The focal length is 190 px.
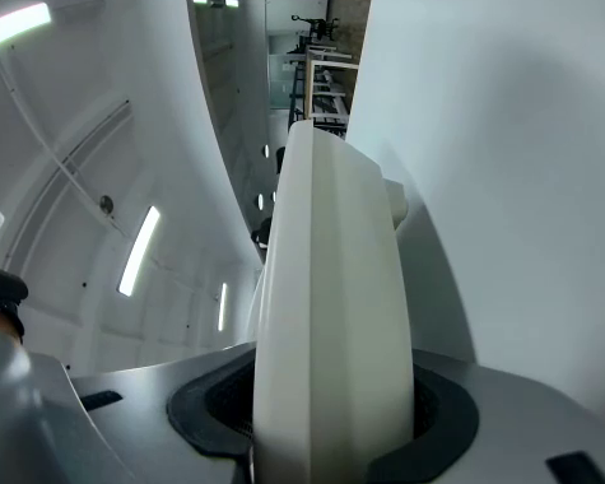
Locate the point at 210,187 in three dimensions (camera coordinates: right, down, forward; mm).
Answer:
(-1767, -1036, 3463)

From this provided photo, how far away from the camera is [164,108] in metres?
2.081

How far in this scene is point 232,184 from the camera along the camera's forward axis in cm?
349.2

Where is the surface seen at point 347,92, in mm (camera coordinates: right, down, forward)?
(735, -2659, 2826)

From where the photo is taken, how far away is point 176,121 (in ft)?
7.490

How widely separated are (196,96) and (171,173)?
5.202ft

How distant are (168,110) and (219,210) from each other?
2.234 meters

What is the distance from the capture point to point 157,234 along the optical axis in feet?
10.497

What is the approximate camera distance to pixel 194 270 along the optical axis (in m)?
4.492

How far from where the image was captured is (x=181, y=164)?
2.951 m

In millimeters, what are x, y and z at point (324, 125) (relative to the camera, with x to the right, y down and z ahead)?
(267, -1568, 2330)

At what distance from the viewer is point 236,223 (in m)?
4.425

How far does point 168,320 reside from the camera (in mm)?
3399

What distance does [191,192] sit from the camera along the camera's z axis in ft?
11.551

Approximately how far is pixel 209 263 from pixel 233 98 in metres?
5.223

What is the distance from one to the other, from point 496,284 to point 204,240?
5.581 metres

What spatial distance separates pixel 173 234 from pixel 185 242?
0.440 m
